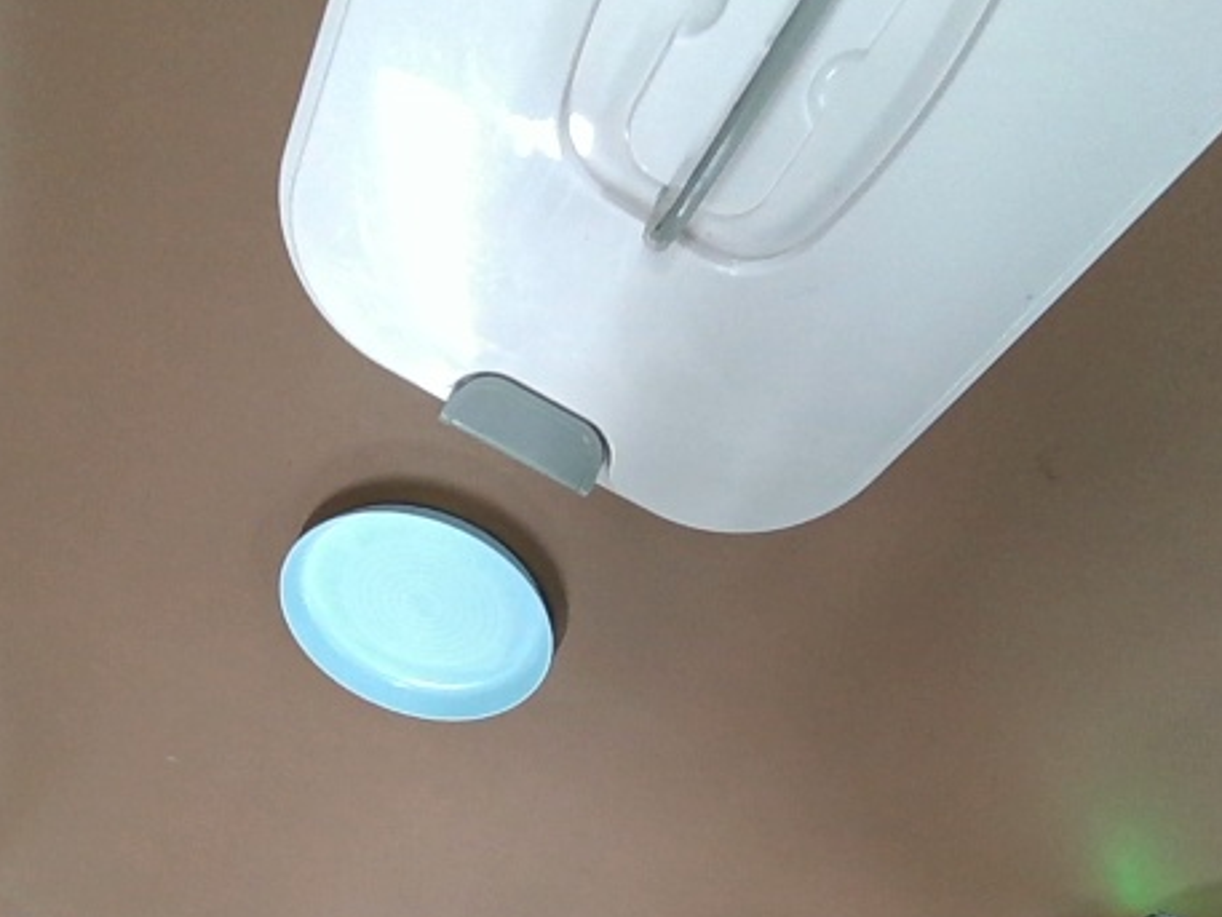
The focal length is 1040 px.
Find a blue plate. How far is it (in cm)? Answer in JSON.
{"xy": [407, 602], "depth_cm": 69.6}
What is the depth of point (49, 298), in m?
0.59
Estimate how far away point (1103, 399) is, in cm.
49.8
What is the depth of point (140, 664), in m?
0.82
